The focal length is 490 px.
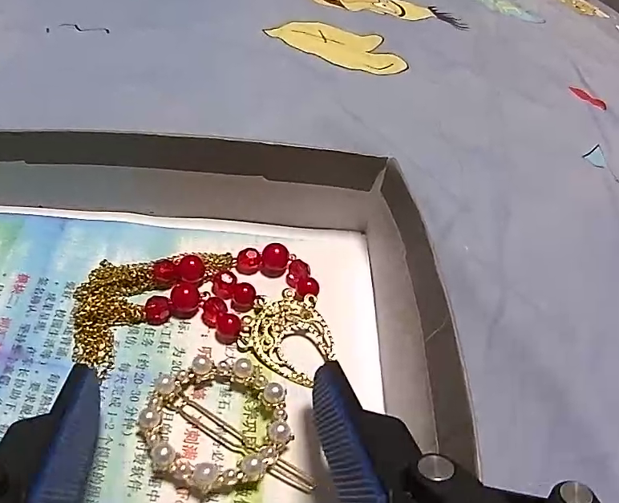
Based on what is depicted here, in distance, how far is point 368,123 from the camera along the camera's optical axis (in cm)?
25.5

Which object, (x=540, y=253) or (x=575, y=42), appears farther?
(x=575, y=42)

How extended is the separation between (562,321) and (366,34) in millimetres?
260

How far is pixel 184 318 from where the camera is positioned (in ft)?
0.487

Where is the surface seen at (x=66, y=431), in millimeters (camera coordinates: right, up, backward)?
(-47, -36, -85)

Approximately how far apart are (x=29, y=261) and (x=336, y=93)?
19.0 cm

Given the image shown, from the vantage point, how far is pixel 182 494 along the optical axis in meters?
0.111

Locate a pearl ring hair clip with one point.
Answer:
(216, 436)

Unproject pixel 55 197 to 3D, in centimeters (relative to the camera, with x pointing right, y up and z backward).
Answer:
(-9.5, 2.1, -16.8)

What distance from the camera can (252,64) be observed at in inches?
11.19

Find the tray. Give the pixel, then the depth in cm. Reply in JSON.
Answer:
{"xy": [415, 242], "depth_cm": 14.6}

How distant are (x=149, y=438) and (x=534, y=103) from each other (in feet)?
1.094

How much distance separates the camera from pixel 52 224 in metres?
0.167

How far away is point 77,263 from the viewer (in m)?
0.157

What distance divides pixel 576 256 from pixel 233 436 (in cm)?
17.7

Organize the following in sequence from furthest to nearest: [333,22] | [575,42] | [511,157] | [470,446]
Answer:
[575,42]
[333,22]
[511,157]
[470,446]

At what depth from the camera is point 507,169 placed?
9.82 inches

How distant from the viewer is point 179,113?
0.771 feet
